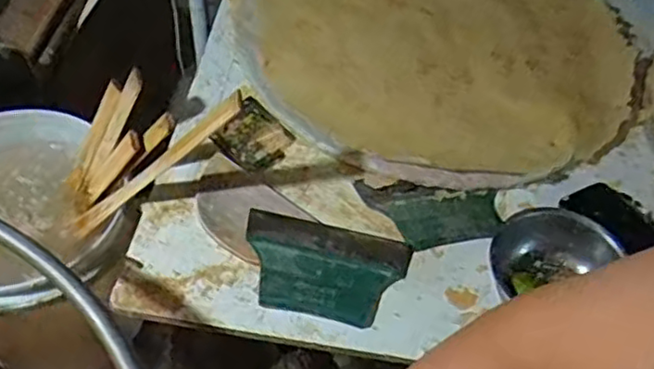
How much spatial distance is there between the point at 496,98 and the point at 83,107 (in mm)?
950

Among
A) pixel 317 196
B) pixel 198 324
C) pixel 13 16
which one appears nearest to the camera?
pixel 198 324

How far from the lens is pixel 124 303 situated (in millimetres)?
741

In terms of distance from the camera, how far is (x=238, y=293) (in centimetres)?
76.3

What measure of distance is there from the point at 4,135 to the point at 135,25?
0.671m

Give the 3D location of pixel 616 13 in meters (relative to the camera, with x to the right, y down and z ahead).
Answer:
(0.490, -0.289, 1.114)

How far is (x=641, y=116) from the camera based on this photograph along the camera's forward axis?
3.236 feet

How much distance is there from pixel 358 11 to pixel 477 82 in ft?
0.796

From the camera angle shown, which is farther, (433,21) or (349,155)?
(433,21)

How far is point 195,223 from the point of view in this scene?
0.824 m

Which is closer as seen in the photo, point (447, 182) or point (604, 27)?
point (447, 182)

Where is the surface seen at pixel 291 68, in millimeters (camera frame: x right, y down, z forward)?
(-54, -175, 989)

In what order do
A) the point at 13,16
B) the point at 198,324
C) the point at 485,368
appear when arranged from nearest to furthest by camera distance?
the point at 485,368 → the point at 198,324 → the point at 13,16

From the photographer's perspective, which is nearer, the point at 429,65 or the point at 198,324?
the point at 198,324

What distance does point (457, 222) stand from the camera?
0.856 metres

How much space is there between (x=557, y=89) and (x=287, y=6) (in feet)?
1.483

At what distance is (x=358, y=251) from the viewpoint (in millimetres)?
803

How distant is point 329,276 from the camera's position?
2.569 ft

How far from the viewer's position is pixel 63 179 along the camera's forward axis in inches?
36.62

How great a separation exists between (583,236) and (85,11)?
1.169m

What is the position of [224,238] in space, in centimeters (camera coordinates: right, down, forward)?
(-12.6, 6.7, 80.9)

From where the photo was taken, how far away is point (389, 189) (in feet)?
2.880

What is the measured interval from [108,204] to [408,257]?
394 mm
